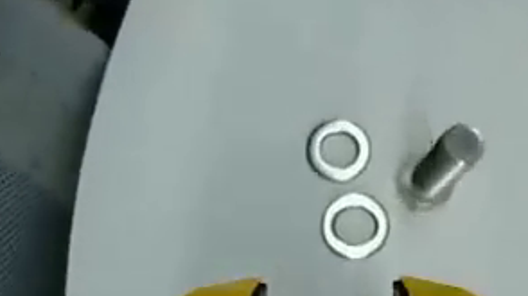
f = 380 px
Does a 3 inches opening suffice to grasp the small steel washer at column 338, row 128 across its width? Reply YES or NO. YES.
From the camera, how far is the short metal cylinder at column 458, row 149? 6 inches.
